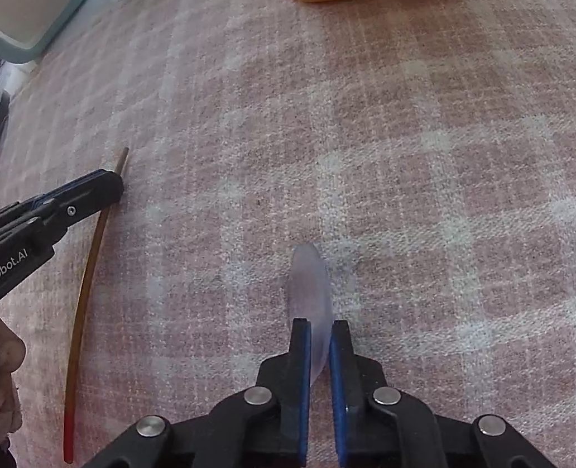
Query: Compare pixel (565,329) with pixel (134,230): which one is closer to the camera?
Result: Pixel (565,329) is nearer the lens.
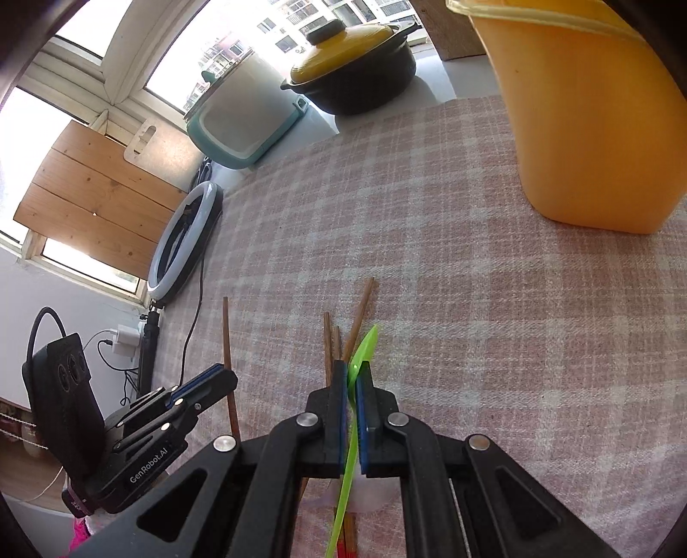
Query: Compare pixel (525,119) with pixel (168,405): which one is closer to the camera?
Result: Pixel (525,119) is nearer the lens.
